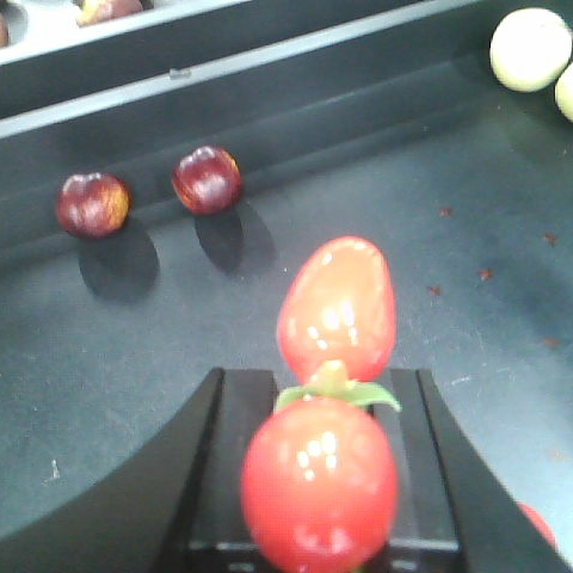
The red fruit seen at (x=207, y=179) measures 61 mm across.
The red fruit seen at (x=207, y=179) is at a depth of 531 mm.
